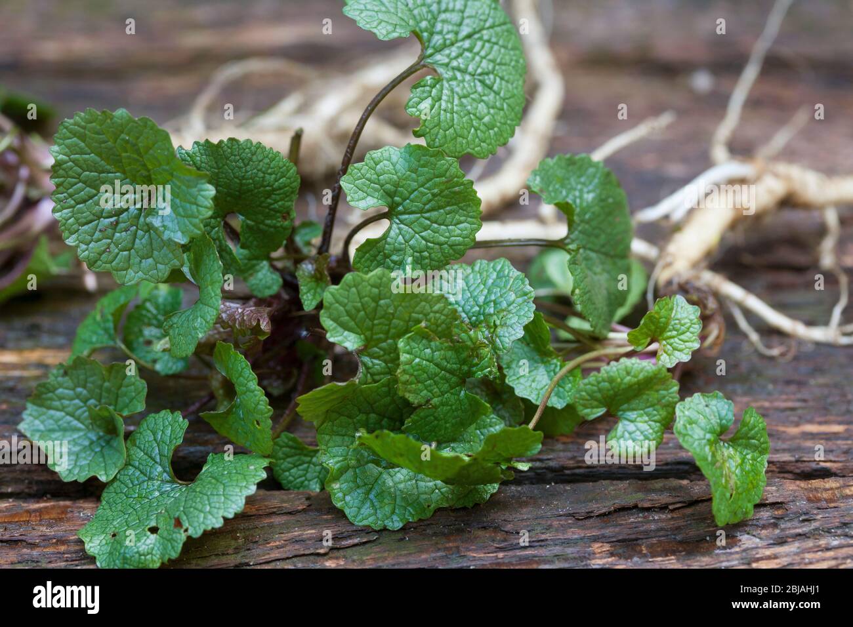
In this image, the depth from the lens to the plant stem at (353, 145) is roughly 0.36 meters.
